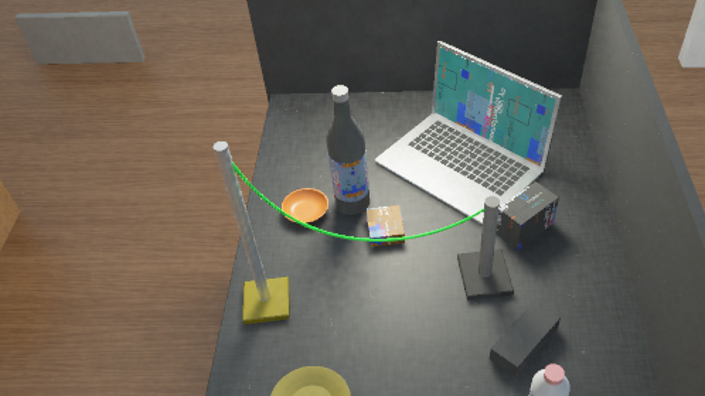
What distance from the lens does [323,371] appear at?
120.0 cm

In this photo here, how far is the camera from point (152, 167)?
271.7 centimetres

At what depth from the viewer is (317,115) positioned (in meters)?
1.713

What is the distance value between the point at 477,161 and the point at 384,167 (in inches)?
8.31

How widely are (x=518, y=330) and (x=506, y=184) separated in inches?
15.33

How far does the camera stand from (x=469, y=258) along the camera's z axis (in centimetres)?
134.7

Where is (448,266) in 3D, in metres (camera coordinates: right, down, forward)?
(0.190, 0.136, 1.355)

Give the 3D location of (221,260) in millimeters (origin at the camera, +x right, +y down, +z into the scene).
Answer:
(-443, 214, 2362)

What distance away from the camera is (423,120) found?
164.9 cm

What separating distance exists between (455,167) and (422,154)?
0.278 ft

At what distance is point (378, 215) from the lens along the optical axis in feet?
4.677

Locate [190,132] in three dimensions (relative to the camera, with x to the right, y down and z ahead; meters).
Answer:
(-0.656, -0.267, 2.848)

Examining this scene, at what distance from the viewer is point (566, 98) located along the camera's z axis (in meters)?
1.687

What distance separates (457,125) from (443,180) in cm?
18.3

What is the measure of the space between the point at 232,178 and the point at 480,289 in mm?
520

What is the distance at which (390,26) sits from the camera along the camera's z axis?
1.618m

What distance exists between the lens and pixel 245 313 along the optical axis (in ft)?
4.265
